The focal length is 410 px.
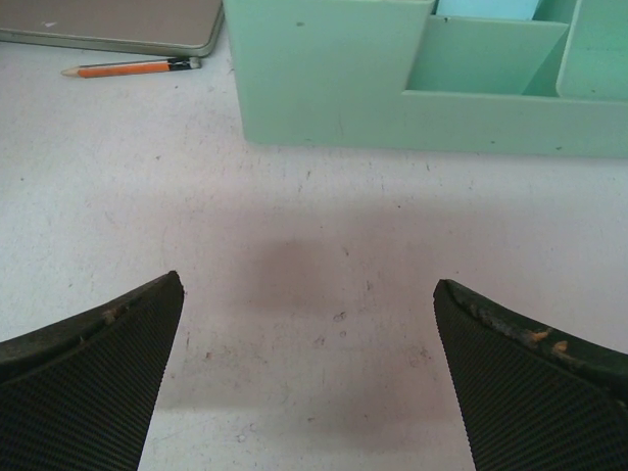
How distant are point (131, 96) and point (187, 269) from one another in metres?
0.126

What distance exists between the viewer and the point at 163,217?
0.698 feet

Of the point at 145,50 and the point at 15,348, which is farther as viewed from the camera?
the point at 145,50

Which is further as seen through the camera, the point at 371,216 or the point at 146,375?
the point at 371,216

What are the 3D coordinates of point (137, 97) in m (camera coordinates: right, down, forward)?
(-0.110, -0.086, 0.250)

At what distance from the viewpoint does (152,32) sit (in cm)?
26.5

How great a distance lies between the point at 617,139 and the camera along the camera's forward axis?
231mm

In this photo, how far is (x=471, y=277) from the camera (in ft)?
0.678

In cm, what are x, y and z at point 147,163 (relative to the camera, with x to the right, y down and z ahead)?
(-9.4, -4.0, 22.8)

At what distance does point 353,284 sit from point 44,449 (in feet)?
0.482

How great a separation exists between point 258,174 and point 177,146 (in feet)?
0.170

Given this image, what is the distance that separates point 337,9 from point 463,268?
0.445 ft

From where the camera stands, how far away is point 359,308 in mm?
196

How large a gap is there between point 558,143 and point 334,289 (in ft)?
0.512

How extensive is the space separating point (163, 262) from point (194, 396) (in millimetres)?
67

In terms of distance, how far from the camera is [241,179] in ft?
0.744

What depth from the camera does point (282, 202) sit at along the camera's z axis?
0.221 meters

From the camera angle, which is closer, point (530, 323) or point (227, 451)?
point (530, 323)

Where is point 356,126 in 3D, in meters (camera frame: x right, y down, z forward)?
(0.023, -0.060, 0.222)

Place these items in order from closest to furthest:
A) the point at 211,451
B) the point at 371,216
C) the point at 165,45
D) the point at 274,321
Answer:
the point at 211,451 → the point at 274,321 → the point at 371,216 → the point at 165,45

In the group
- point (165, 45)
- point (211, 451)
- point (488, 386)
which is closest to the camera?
point (488, 386)

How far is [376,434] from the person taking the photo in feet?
0.558

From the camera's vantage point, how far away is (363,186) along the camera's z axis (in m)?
0.229
